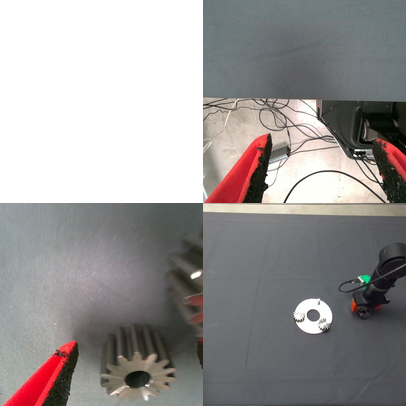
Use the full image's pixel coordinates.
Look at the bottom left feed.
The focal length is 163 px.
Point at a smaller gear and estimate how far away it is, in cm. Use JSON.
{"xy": [137, 370], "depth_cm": 8.5}
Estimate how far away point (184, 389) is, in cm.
13.9
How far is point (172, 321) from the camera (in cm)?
10.3
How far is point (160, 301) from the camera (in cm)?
9.6
